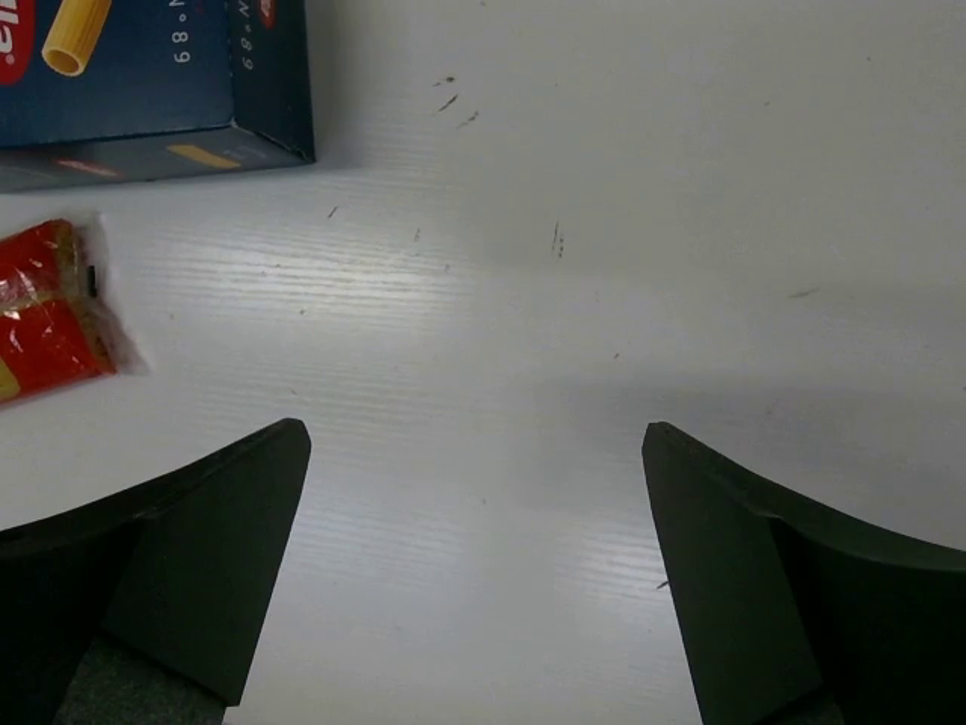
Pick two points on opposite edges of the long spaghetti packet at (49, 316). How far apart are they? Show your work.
True size: about 8.5 cm
Edges: (38, 225), (58, 385)
Size in pixels = sqrt((58 - 38)^2 + (385 - 225)^2) = 161 px
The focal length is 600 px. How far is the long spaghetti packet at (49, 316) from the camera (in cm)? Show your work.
Distance = focal length * true size / size in pixels = 600 * 8.5 / 161 = 31.7 cm
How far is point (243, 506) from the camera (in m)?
0.114
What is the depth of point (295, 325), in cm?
31.5
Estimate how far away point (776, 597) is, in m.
0.078
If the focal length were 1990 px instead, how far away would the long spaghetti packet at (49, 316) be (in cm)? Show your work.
Distance = focal length * true size / size in pixels = 1990 * 8.5 / 161 = 105.1 cm
